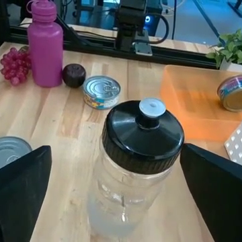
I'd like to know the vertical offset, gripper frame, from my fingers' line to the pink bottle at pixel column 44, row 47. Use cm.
3.5 up
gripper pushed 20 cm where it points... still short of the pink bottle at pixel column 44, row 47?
yep
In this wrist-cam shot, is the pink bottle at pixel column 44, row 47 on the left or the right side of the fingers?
left
